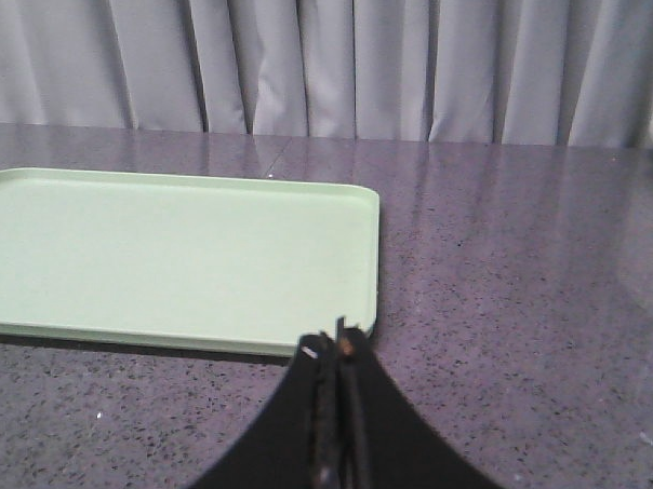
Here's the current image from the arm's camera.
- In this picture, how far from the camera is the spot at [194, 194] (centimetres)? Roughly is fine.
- 50 centimetres.
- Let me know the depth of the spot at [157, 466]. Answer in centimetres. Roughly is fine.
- 21 centimetres.
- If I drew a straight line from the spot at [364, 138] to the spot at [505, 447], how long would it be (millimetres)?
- 566 millimetres.
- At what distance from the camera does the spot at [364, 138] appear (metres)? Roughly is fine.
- 0.74 metres.
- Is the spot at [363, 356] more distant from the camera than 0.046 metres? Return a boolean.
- True
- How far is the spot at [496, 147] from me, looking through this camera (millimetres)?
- 709 millimetres.
